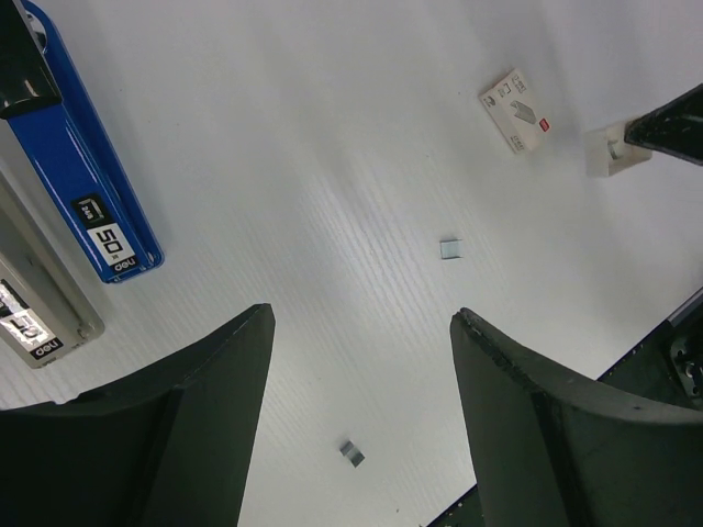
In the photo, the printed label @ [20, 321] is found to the left of the gripper.
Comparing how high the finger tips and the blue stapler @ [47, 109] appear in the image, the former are lower.
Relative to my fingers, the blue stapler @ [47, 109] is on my left.
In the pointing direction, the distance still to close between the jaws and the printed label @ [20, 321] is 0.021 metres.
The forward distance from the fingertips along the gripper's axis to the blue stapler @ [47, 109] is 0.086 metres.
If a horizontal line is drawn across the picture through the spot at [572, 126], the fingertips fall below it.
